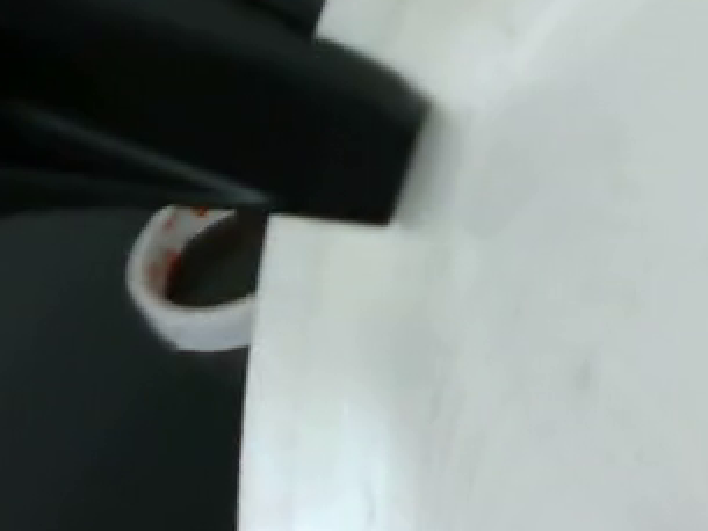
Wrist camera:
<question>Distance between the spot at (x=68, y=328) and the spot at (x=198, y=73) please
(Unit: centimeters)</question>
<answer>37.9 centimeters</answer>
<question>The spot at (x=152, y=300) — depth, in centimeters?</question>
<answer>54.1 centimeters</answer>
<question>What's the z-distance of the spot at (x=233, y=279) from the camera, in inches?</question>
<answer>21.5 inches</answer>
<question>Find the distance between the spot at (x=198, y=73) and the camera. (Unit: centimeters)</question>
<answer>18.3 centimeters</answer>
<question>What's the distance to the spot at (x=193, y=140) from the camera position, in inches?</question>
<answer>7.5 inches</answer>
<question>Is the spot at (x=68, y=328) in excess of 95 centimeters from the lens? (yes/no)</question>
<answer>no</answer>
